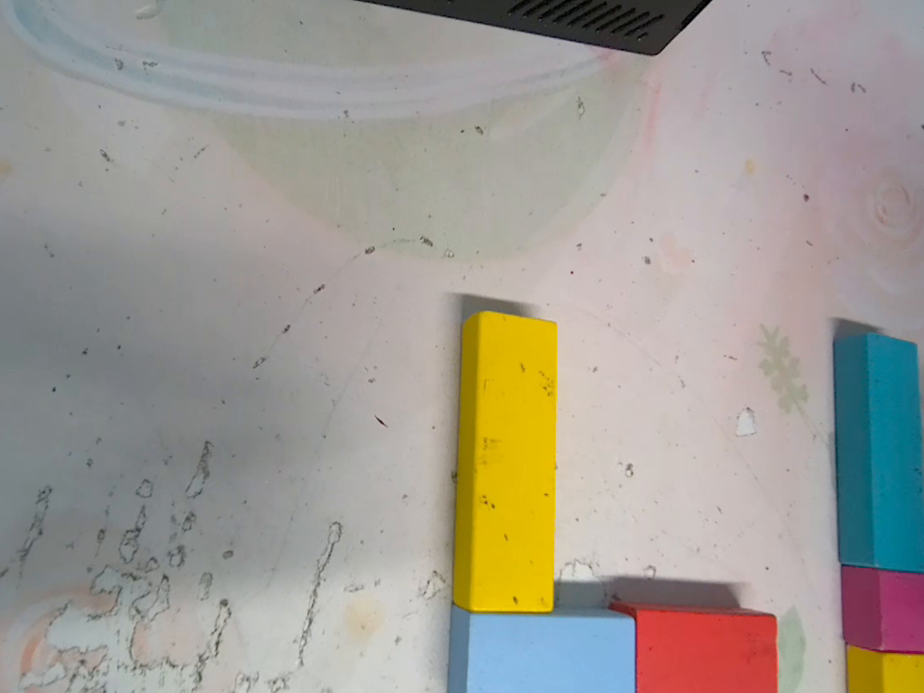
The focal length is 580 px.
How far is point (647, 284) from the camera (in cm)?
22.7
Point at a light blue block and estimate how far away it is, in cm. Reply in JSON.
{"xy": [554, 661], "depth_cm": 18.2}
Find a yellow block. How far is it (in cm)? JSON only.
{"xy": [508, 347], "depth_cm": 19.1}
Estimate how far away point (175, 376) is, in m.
0.17
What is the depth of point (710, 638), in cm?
20.0
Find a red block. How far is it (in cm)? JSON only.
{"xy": [709, 658], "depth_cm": 19.9}
